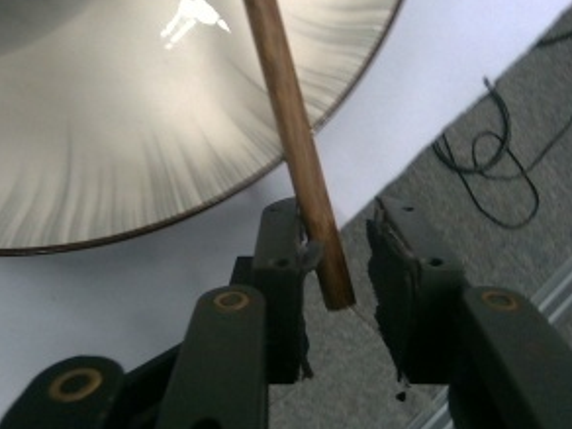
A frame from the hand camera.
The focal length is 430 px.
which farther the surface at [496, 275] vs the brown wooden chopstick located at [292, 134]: the surface at [496, 275]
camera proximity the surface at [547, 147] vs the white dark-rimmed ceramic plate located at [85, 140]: the white dark-rimmed ceramic plate located at [85, 140]
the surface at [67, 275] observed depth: 12 cm
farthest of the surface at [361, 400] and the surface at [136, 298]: the surface at [361, 400]
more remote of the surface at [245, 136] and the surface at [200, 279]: the surface at [200, 279]
